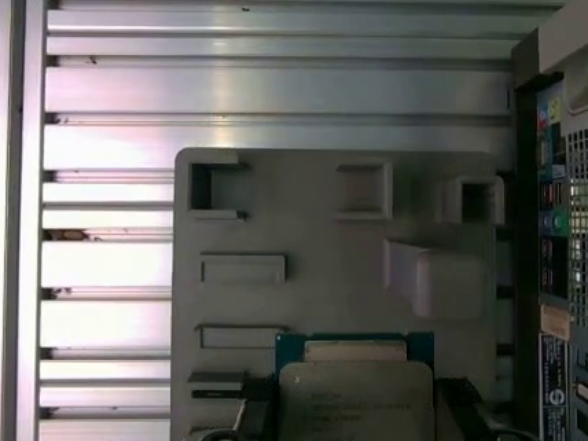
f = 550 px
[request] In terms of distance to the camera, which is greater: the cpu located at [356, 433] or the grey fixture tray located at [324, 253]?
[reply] The grey fixture tray
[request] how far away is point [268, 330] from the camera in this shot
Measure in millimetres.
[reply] 358 mm
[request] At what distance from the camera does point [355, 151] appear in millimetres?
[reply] 367 mm
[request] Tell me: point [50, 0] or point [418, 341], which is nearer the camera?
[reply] Point [418, 341]
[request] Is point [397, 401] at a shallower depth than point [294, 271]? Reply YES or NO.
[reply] YES
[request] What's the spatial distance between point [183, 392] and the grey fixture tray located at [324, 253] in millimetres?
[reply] 130 mm
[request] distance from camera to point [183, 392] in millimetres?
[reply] 367 mm
